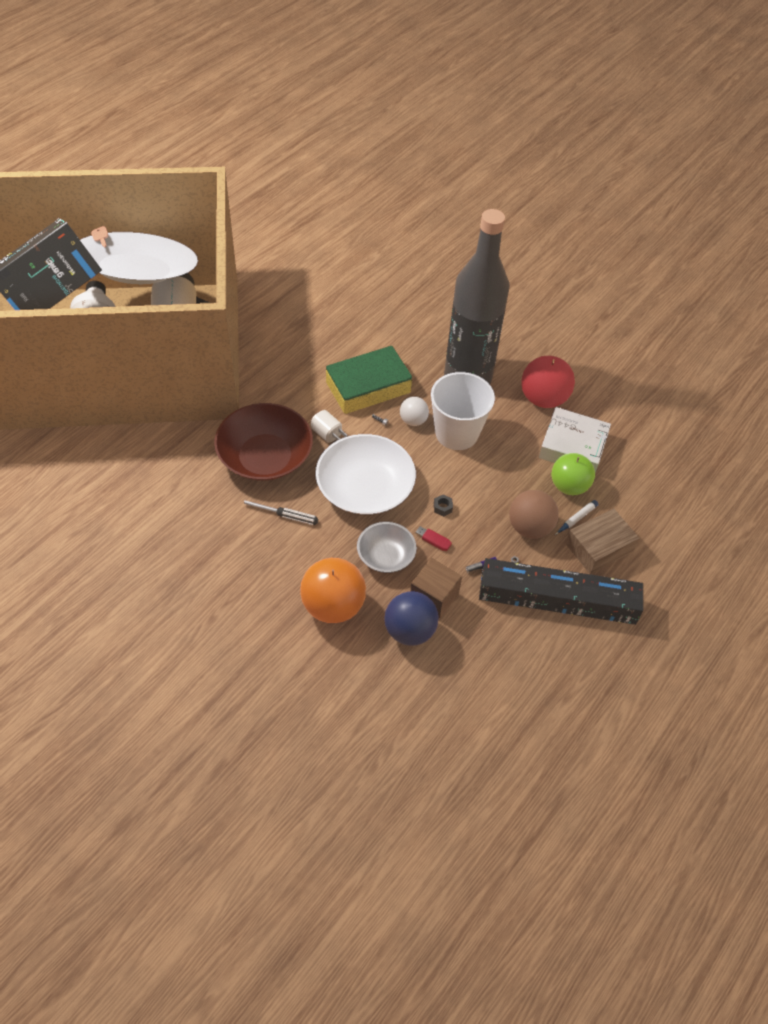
Looking at this photo, what's the depth of the block @ (438, 585)? -> 1.25 m.
Distance from camera: which is greater, the box @ (561, 591) or point (123, 41)? -> Point (123, 41).
Is it point (301, 1014) or point (426, 612) that's farther from the camera? -> Point (426, 612).
Is the nut @ (443, 500) in excess of 3 m from the lens? Yes or no? -> No.
Which is the more faraway one, point (740, 723) or point (148, 413)? -> Point (148, 413).
Point (0, 165) — depth? -> 1.78 m.
In this image, is point (312, 275) over 3 m away from the camera? Yes or no? -> No.
